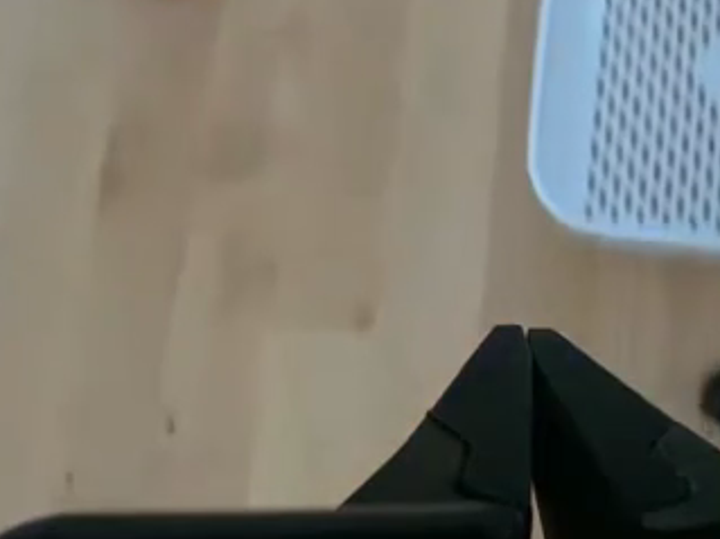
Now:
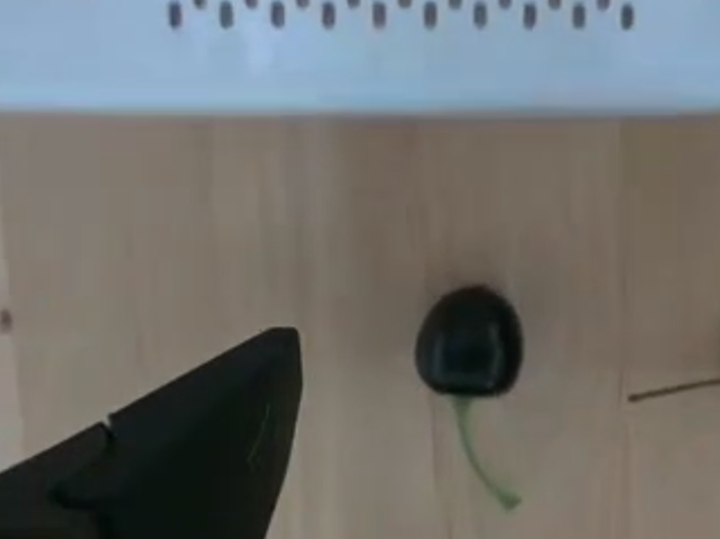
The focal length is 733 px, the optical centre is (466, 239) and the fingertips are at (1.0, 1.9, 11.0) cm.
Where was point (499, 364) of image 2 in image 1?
out of view
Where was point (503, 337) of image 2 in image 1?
out of view
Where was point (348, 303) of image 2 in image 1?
[662, 368]
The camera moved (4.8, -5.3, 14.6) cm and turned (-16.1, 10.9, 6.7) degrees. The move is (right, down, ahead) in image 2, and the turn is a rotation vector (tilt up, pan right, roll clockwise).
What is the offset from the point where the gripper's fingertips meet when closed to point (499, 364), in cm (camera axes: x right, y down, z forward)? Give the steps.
In image 1: out of view, so can't triangulate
Depth by eye: about 15.5 cm
Right of the camera = (x - centre x) * depth / focal length = (499 - 466) * 15.5 / 733 = 0.7 cm
Down from the camera = (y - centre y) * depth / focal length = (364 - 239) * 15.5 / 733 = 2.6 cm
Offset = (right, down, depth) - fingertips = (0.7, 2.6, 15.5) - (1.0, 1.9, 11.0) = (-0.3, 0.7, 4.5) cm
Is that point where the fingertips would close? no
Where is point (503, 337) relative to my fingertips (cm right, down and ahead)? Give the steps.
In image 1: out of view, so can't triangulate
Depth by eye: about 15.6 cm
Right of the camera = (x - centre x) * depth / focal length = (503 - 466) * 15.6 / 733 = 0.8 cm
Down from the camera = (y - centre y) * depth / focal length = (337 - 239) * 15.6 / 733 = 2.1 cm
Offset = (right, down, depth) - fingertips = (0.8, 2.1, 15.6) - (1.0, 1.9, 11.0) = (-0.2, 0.2, 4.6) cm
Is that point where the fingertips would close? no
